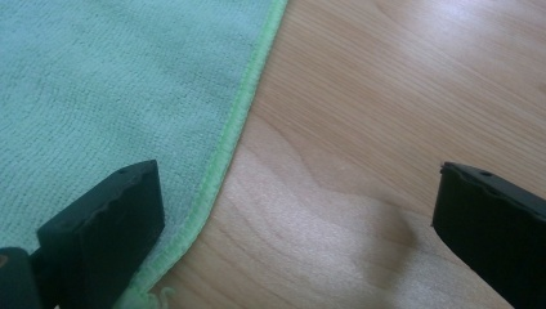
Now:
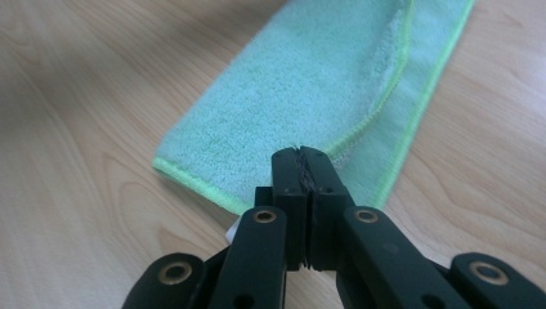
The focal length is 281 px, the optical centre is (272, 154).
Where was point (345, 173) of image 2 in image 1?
[151, 161]
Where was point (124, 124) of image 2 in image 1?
out of view
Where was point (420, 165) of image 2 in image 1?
[263, 134]
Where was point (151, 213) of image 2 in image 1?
out of view
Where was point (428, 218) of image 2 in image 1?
[273, 211]
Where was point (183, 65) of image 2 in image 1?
out of view
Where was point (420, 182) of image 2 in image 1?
[263, 159]
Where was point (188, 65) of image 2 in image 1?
out of view
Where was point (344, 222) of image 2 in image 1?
on the gripper
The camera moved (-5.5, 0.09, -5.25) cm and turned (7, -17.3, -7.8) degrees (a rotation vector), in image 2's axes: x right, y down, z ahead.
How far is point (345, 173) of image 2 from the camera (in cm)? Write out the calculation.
In image 1: (151, 161)
Lens distortion: small
Corrected for the turn = (151, 161) rotated by (-7, 17.3, 7.8) degrees = (240, 184)
Parallax in x = 240 - 345 = -105 px
Pixels from centre = 240 - 272 = -32 px
Depth = (focal length × move right - pixels from centre × move ahead) / parallax = (281 × (-5.5) - (-32) × (-5.25)) / (-105) = (-1545.5 - 168) / (-105) = -1713.5 / (-105) = 16.3 cm
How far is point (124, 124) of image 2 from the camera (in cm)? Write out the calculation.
In image 1: out of view, so can't triangulate
Depth ≈ 20.0 cm
